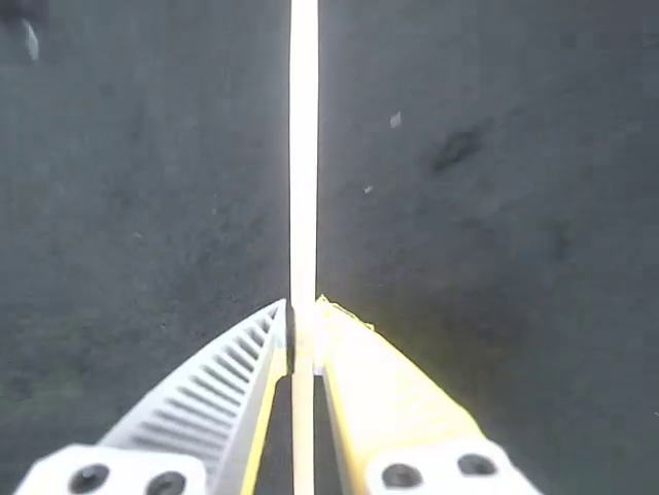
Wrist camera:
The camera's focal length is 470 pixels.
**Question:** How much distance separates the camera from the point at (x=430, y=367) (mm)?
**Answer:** 221 mm

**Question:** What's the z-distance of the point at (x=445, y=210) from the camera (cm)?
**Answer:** 21.5 cm

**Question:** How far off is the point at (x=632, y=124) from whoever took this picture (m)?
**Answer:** 0.225 m

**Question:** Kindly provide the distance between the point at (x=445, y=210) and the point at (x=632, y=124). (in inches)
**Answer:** 4.0 in

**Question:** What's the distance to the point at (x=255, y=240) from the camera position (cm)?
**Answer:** 20.3 cm

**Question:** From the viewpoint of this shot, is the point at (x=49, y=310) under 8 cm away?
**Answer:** Nope

